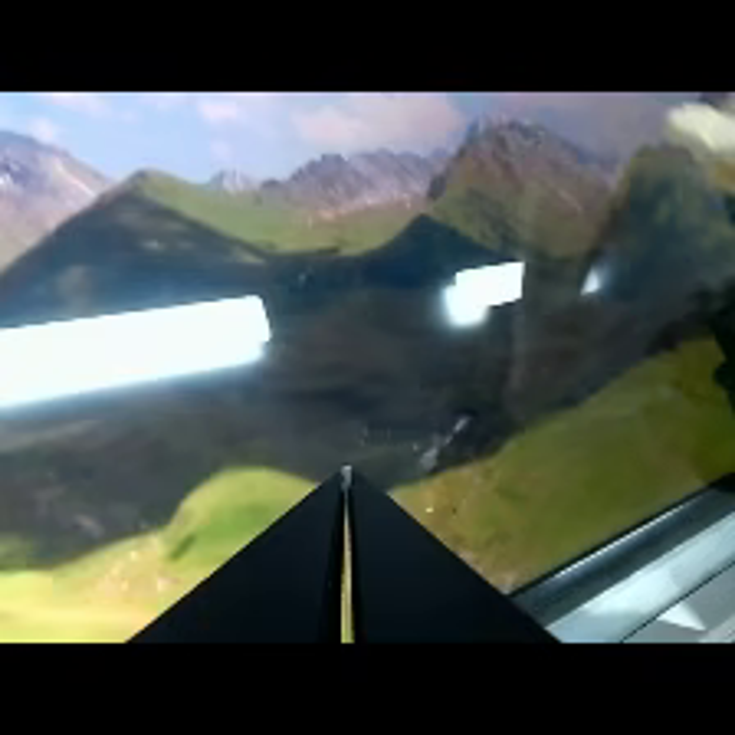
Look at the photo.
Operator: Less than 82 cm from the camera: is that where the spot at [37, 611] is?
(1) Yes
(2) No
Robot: (1) Yes
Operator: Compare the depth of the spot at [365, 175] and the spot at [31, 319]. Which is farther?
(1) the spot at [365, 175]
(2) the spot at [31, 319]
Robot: (1) the spot at [365, 175]
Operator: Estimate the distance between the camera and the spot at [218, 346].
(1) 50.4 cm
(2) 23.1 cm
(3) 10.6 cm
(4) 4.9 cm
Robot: (1) 50.4 cm
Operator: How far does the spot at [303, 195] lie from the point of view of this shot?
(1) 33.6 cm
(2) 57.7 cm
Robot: (2) 57.7 cm
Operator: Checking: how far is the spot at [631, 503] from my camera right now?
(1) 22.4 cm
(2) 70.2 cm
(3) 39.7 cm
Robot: (2) 70.2 cm
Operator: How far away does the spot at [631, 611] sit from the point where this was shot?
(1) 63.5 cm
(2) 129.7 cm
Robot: (1) 63.5 cm
